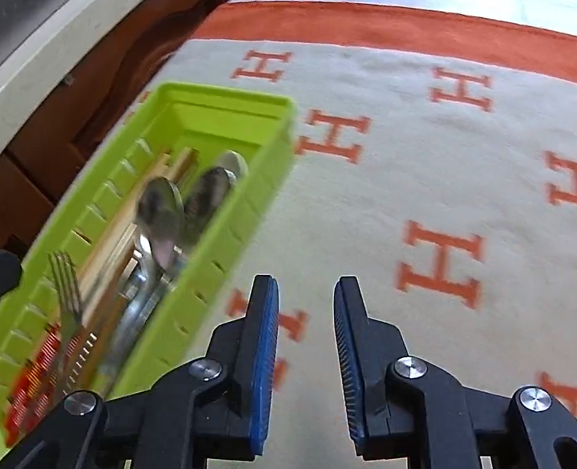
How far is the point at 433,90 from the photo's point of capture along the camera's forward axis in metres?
0.282

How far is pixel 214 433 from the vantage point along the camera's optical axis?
7.0 centimetres

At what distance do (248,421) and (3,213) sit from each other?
34.9cm

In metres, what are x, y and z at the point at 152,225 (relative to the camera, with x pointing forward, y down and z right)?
(0.244, -0.005, -0.084)

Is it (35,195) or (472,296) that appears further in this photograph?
(35,195)

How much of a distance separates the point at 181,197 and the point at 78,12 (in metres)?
0.212

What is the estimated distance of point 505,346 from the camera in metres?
0.184

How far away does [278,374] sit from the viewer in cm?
20.5

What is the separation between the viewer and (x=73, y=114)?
1.163 feet

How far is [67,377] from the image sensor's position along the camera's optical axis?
220mm

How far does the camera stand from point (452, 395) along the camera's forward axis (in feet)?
0.232

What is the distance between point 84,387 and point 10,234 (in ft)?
0.635

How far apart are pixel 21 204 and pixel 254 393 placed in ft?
1.154

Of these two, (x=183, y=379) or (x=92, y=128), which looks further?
(x=92, y=128)

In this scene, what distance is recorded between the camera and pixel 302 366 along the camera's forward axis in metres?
0.205

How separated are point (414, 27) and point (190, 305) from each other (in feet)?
0.994

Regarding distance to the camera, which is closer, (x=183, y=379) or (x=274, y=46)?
(x=183, y=379)

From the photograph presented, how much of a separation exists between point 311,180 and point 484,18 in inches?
9.58

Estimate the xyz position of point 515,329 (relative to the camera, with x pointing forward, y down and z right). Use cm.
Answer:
(18.6, 5.2, 11.6)

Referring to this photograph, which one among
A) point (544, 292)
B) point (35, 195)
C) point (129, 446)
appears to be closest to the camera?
point (129, 446)

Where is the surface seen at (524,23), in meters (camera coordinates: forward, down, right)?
(0.308, -0.197, 0.227)

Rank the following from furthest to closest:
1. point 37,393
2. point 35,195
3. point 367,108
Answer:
point 35,195
point 367,108
point 37,393

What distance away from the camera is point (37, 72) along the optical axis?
0.925 feet
